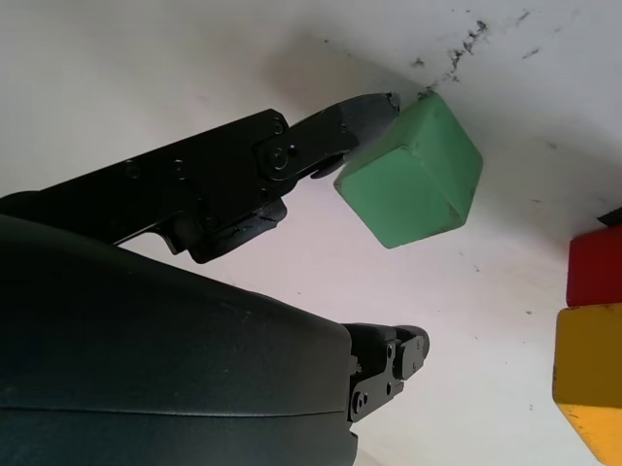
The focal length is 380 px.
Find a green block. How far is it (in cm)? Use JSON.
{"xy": [408, 179], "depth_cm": 16.6}
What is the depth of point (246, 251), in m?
0.37
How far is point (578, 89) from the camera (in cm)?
15.7
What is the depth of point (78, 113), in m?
0.35
